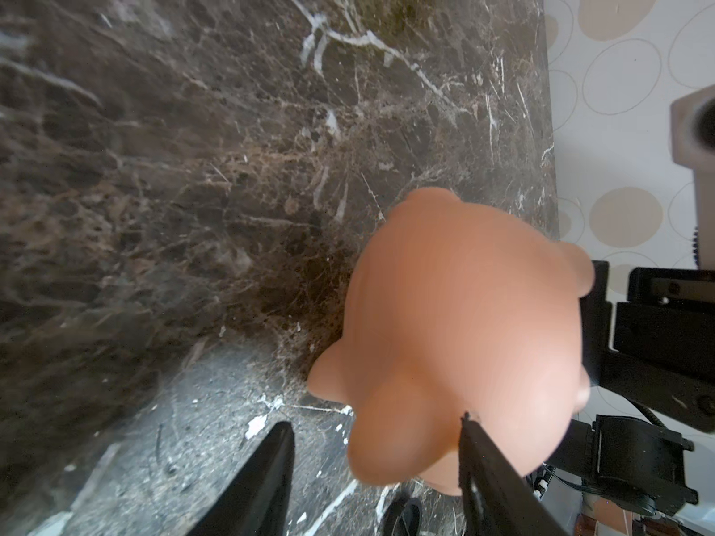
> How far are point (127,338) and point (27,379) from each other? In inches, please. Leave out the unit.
1
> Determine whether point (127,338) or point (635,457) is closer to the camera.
point (127,338)
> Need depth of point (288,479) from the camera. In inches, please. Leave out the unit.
4
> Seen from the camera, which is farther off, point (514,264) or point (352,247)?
point (352,247)
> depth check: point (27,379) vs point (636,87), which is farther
point (636,87)
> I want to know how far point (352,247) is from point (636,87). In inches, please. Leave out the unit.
24
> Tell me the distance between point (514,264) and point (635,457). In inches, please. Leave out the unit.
15
